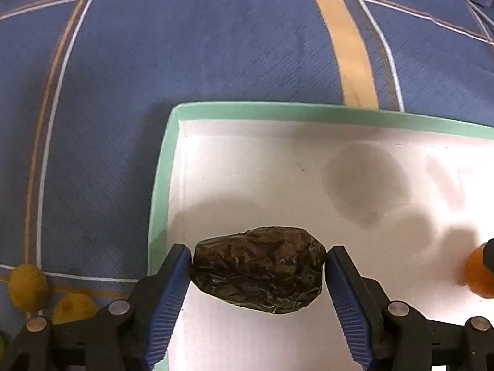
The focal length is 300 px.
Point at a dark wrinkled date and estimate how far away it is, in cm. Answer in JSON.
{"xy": [264, 269], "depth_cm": 10.3}
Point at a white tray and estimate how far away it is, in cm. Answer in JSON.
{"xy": [408, 190], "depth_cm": 16.8}
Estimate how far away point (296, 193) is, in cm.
16.0
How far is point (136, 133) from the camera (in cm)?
16.1
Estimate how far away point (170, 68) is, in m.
0.176
